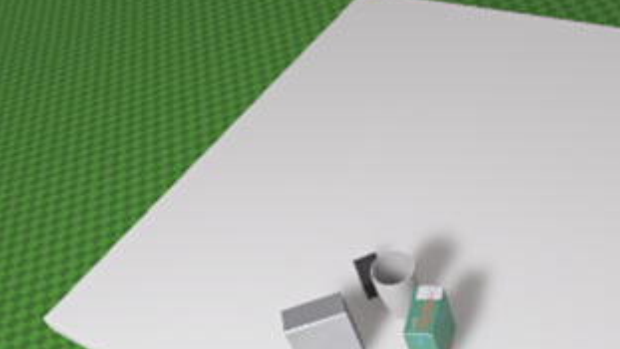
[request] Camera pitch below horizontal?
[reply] around 39 degrees
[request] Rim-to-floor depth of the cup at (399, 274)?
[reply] around 2.9 inches
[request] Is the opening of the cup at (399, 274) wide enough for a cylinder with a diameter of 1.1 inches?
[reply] yes
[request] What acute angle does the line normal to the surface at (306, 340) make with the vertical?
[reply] around 90 degrees
